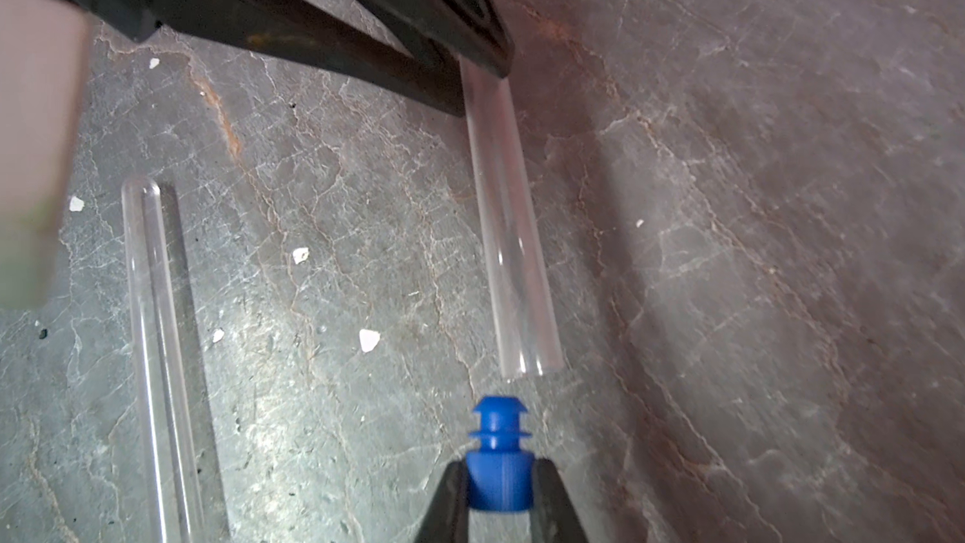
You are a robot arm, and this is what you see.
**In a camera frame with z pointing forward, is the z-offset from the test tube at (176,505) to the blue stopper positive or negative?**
negative

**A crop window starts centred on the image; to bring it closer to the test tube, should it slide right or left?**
left

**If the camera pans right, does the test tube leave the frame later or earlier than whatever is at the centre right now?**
earlier

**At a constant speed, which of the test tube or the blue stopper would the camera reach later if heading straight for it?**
the test tube

